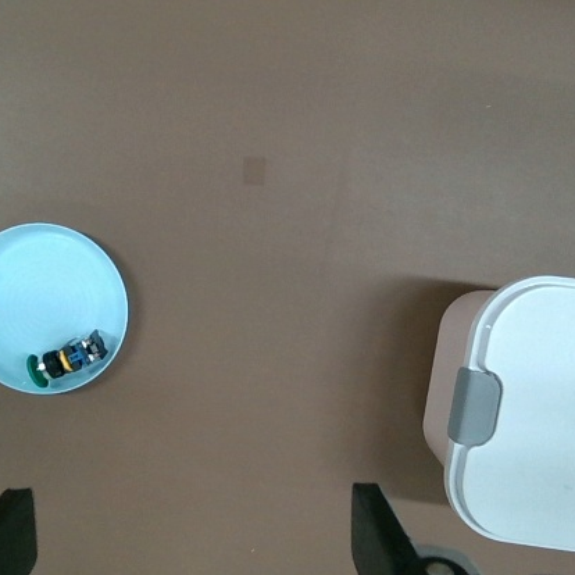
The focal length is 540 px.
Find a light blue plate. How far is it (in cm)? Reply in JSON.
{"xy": [39, 286], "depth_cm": 58.7}
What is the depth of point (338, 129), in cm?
58.1
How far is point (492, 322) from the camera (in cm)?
45.3
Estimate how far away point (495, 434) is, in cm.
45.6
